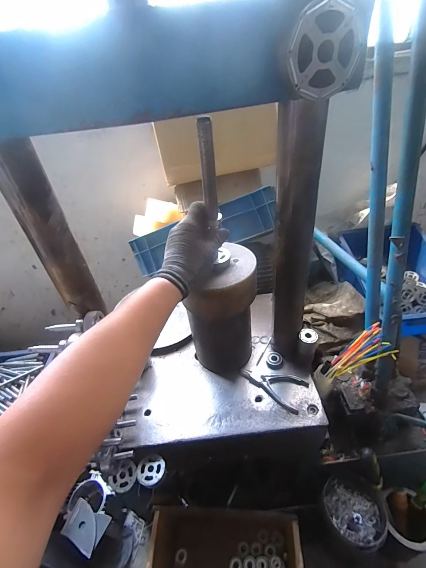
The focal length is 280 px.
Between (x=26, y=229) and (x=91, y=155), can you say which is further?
(x=91, y=155)

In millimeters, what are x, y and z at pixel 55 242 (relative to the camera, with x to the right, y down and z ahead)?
(-247, -65, 446)

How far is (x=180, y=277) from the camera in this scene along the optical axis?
1.315 ft

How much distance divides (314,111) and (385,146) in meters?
0.184

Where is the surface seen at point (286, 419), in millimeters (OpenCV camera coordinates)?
(139, 254, 533)

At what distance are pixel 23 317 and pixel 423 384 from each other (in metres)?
1.609

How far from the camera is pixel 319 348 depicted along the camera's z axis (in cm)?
76.4

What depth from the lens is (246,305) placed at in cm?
52.0

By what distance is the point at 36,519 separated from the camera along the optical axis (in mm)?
220

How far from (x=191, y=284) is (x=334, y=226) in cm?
93.5

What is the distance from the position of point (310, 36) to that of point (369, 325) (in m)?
0.521

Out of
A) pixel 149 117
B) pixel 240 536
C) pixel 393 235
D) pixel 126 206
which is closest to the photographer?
pixel 149 117

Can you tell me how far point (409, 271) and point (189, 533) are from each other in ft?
3.611

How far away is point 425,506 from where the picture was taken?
2.113 ft

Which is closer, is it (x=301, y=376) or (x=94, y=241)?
(x=301, y=376)

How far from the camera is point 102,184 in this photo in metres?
0.986

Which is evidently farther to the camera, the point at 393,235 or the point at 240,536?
the point at 240,536

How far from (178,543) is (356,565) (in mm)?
428

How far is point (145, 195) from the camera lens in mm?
1016

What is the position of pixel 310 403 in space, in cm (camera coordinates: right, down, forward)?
(19.0, 23.3, 55.4)

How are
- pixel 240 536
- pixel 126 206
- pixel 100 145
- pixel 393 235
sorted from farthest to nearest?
pixel 126 206
pixel 100 145
pixel 240 536
pixel 393 235

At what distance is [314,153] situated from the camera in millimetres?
397

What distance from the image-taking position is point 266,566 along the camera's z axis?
67.1cm
